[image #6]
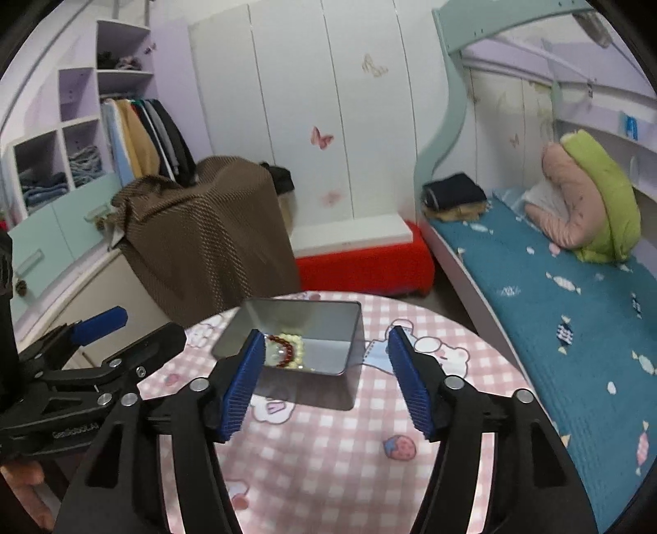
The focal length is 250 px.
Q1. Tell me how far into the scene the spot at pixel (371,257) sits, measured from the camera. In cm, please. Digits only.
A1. 122.7

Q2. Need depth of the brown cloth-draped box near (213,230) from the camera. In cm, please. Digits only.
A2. 71.2

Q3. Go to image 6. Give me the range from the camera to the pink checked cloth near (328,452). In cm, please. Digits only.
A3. 19.5

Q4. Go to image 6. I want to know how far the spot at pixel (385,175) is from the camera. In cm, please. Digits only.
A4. 135.7

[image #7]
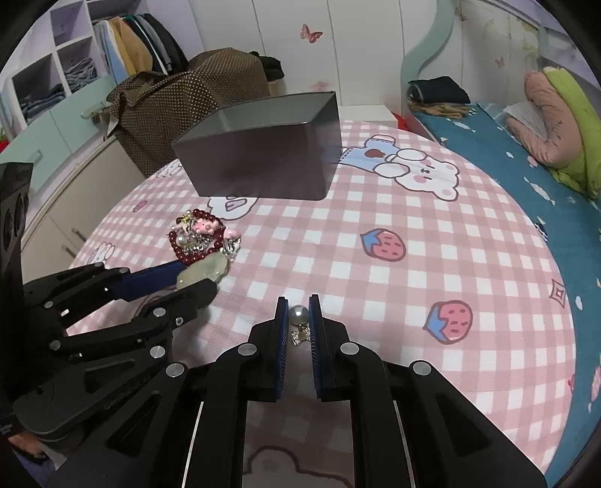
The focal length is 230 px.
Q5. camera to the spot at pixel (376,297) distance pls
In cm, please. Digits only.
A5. 12.8

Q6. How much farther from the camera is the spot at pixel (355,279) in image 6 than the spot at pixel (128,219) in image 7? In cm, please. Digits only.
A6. 104.6

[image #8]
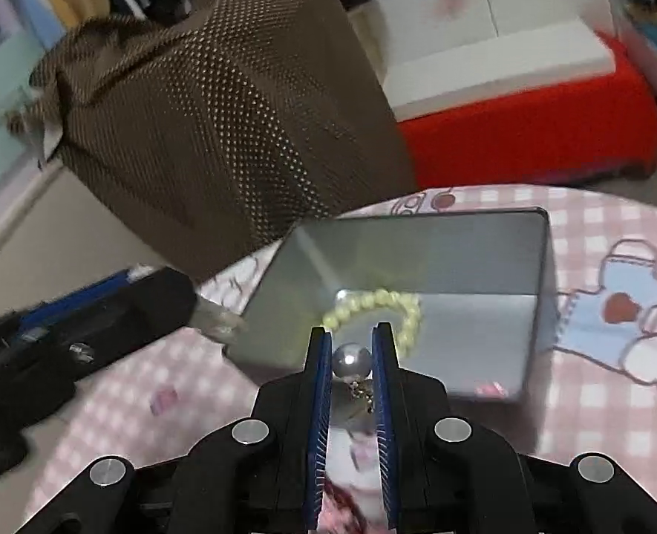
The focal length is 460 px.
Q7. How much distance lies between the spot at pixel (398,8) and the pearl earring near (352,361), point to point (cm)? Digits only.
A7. 137.7

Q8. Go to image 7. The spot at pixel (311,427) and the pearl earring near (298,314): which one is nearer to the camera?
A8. spot at pixel (311,427)

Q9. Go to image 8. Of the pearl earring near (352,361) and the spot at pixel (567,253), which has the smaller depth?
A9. pearl earring near (352,361)

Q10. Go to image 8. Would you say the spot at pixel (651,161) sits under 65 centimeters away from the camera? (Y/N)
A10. N

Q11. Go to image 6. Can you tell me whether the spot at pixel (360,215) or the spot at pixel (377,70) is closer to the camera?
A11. spot at pixel (377,70)

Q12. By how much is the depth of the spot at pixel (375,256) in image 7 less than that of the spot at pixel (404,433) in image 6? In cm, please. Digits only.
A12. 5.0

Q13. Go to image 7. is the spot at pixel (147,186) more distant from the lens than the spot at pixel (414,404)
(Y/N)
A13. Y

